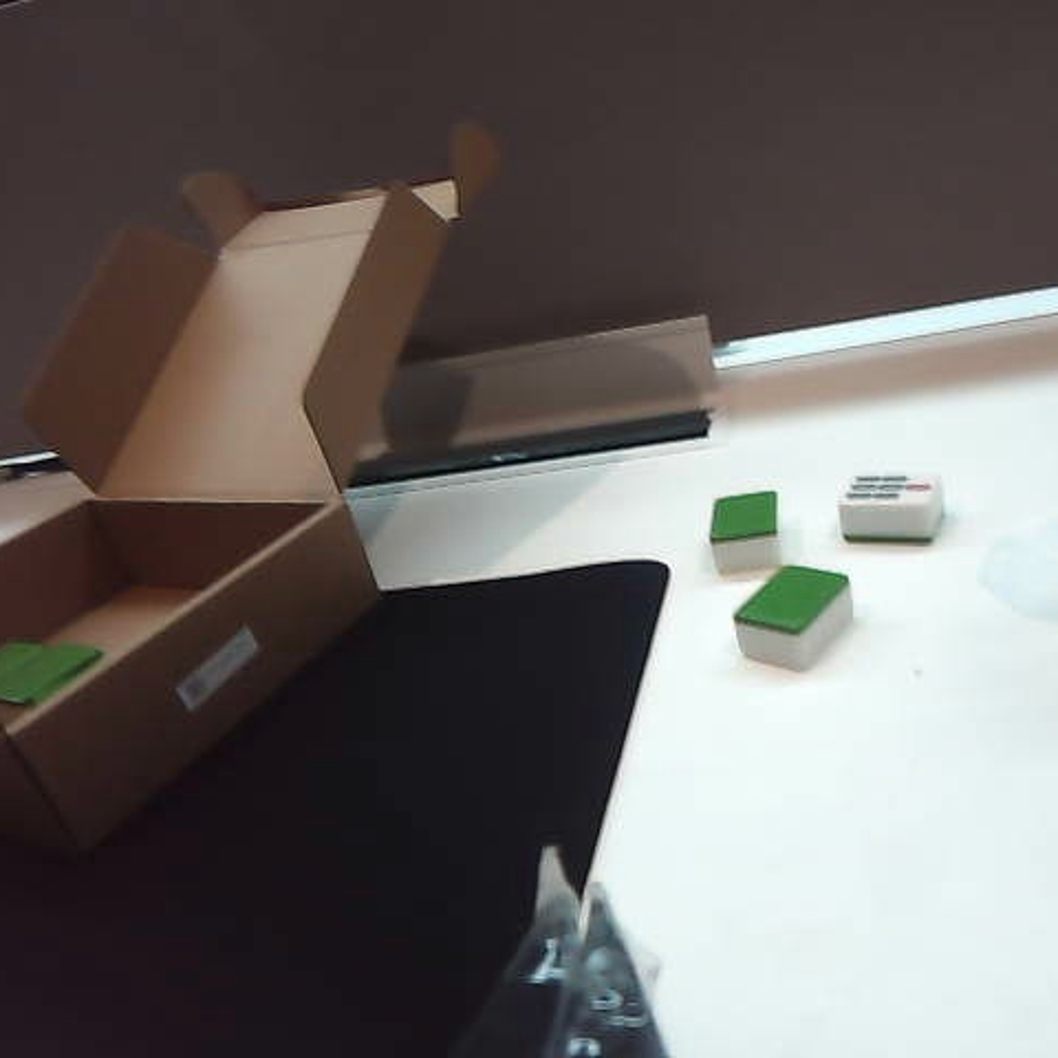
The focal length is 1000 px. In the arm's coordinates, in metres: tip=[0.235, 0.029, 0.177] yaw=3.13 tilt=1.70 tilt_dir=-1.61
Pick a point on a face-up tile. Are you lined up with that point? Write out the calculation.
Face-up tile: pixel (891, 505)
Spot straight below the gripper: below the image
Error right in the image: about 0.081 m
Error up in the image: about 0.362 m
Image right, in the arm's axes = (cos(yaw), sin(yaw)) = (cos(3.13), sin(3.13)) = (-1.000, 0.012)
Image up, in the arm's axes = (-sin(yaw), cos(yaw)) = (-0.012, -1.000)
Move = error right * image right + error up * image up = 0.081 * (-1.000, 0.012) + 0.362 * (-0.012, -1.000) = (-0.085, -0.361) m
Goal = tip + move = (0.235, 0.029) + (-0.085, -0.361) = (0.150, -0.332) m
Distance to move = sqrt((-0.085)^2 + (-0.361)^2) = 0.371 m
Lined up (within 0.02 m)? 0.371 >= 0.02, so no
